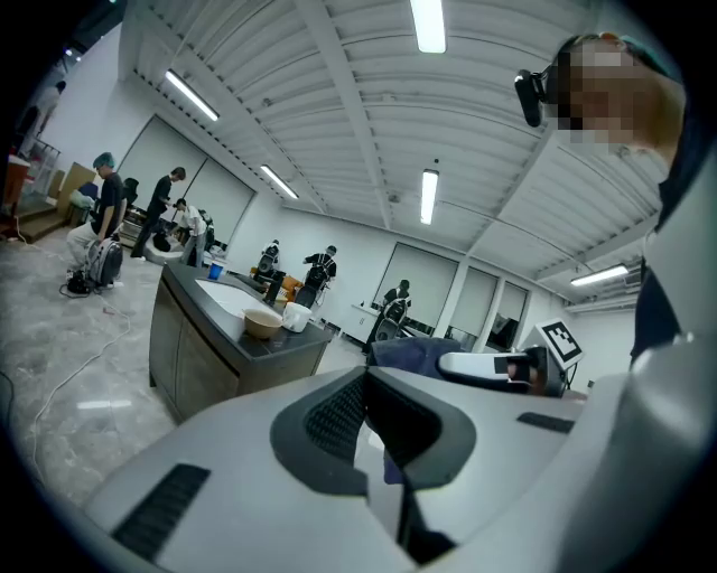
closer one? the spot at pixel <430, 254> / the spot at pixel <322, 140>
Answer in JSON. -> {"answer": "spot at pixel <322, 140>"}
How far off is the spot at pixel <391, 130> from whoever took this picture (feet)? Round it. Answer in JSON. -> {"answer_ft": 5}
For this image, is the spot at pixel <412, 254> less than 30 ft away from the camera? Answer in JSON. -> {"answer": true}
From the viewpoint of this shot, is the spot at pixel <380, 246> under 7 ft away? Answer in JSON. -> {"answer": false}
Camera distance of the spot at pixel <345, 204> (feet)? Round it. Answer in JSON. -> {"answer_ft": 13}
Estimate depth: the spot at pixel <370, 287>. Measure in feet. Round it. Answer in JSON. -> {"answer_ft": 13}
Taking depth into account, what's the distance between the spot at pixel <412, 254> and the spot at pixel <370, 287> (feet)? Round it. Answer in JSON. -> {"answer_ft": 4}
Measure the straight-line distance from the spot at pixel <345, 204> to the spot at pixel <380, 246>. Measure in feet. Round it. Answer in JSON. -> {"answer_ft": 5}
